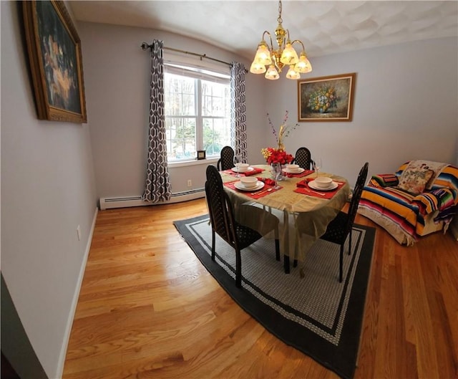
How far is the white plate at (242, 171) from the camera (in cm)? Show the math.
Endpoints: (231, 170), (254, 169)
Actual size ≈ 28.1 cm
Size in pixels = √((254 - 231)² + (170 - 169)²) = 23 px
Focal length ≈ 220 px
Distance = focal length · actual size / size in pixels = 220 · 28.1 / 23 = 268.8 cm
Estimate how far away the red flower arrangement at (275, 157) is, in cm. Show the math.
Endpoints: (262, 155), (293, 156)
Actual size ≈ 29.2 cm
Size in pixels = √((293 - 262)² + (156 - 155)²) = 31 px
Distance = focal length · actual size / size in pixels = 220 · 29.2 / 31 = 207.2 cm
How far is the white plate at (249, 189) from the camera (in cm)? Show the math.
Endpoints: (233, 185), (264, 184)
Actual size ≈ 29.0 cm
Size in pixels = √((264 - 233)² + (185 - 184)²) = 31 px
Distance = focal length · actual size / size in pixels = 220 · 29.0 / 31 = 205.8 cm
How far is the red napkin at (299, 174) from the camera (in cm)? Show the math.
Endpoints: (285, 175), (313, 172)
Actual size ≈ 32.9 cm
Size in pixels = √((313 - 285)² + (175 - 172)²) = 28 px
Distance = focal length · actual size / size in pixels = 220 · 32.9 / 28 = 258.5 cm
